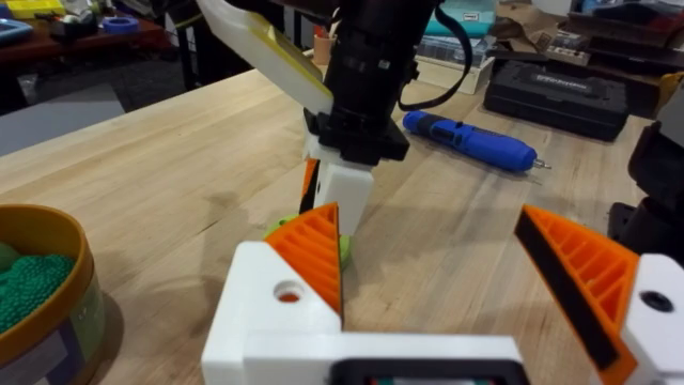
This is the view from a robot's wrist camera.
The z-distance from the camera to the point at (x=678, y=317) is 10.2cm.
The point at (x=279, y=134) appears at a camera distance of 61.3cm.
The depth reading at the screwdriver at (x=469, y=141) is 57.3cm.
